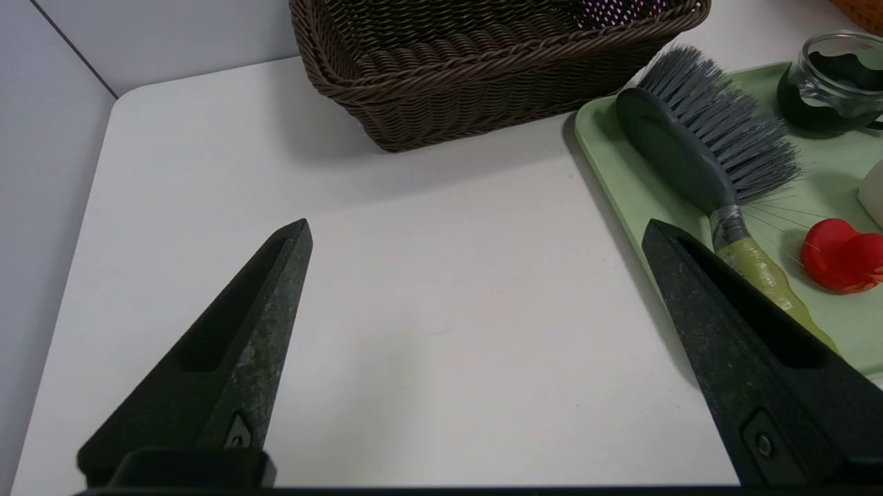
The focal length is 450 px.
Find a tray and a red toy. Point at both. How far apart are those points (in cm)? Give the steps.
Tray: at (607, 158), depth ≈ 36.8 cm
Red toy: at (838, 255), depth ≈ 28.6 cm
Gap across the image ≈ 14.3 cm
Depth gap = 36.8 − 28.6 = 8.2 cm
Total distance = √(gap across the image² + depth gap²) = √(14.3² + 8.2²) = 16.5 cm
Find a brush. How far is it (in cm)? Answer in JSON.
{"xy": [703, 151], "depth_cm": 30.8}
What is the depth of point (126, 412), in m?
0.07
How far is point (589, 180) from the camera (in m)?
0.36
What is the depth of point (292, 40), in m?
0.46
